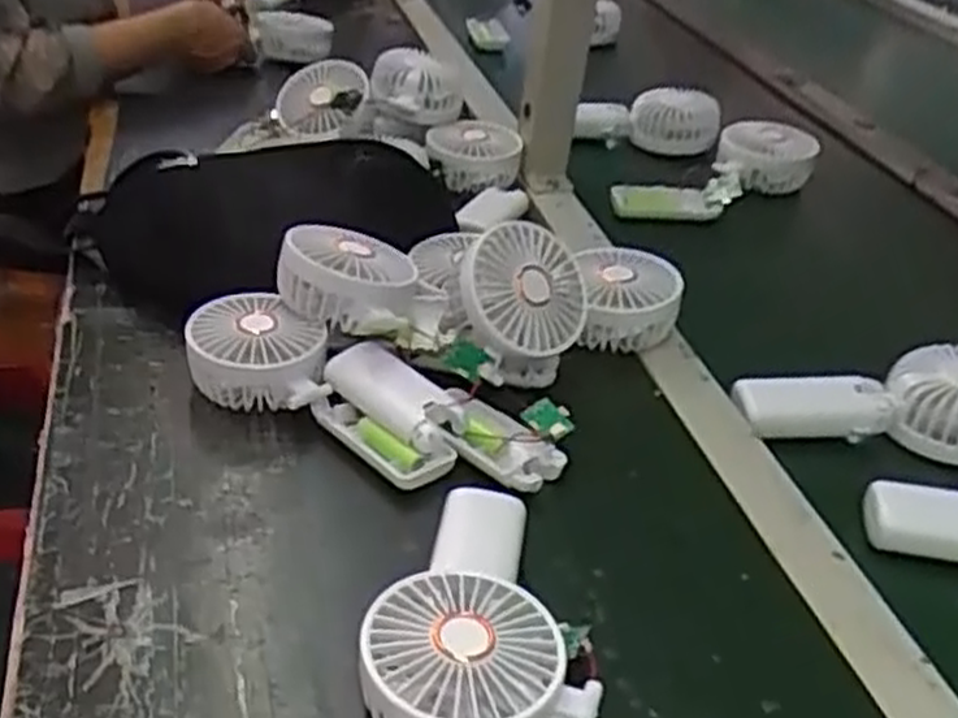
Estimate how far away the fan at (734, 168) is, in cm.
88.3
